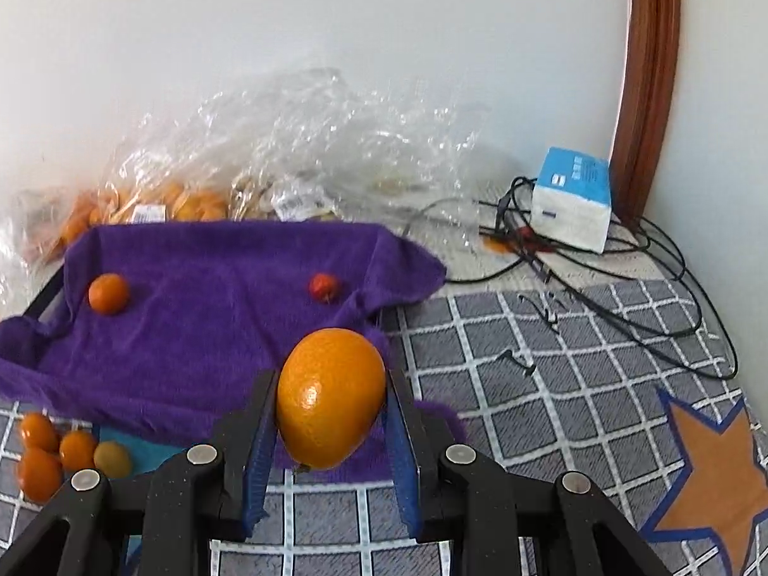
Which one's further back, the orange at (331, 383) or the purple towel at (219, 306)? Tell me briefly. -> The purple towel is farther.
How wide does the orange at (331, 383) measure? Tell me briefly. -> Somewhere near 29mm.
